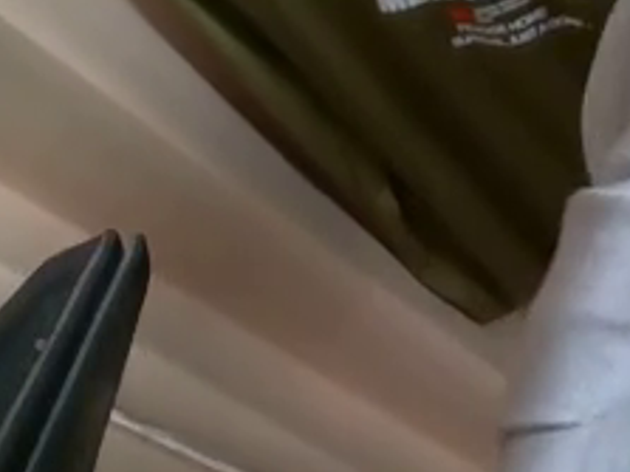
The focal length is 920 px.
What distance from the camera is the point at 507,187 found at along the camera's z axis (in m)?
0.89

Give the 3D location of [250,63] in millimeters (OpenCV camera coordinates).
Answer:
(-49, -131, 730)

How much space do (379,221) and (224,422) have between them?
221 millimetres

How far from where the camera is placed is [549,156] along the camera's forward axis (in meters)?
0.82

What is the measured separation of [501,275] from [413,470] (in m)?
0.22

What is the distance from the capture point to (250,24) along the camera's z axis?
0.74 meters

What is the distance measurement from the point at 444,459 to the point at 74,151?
0.48 m

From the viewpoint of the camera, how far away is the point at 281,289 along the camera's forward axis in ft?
2.57

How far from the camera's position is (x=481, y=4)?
0.70 metres

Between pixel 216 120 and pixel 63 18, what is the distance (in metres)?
0.13

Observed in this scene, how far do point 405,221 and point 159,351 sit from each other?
10.19 inches

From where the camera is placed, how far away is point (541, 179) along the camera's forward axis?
2.814 ft

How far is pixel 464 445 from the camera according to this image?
3.061 feet

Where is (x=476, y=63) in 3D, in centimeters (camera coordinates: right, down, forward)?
(13.2, -14.1, 76.0)

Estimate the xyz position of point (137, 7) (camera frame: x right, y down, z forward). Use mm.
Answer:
(-123, -159, 675)

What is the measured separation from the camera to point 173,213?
28.27 inches

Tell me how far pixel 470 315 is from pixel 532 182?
15.1 cm

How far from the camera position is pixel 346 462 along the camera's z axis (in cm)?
85.0
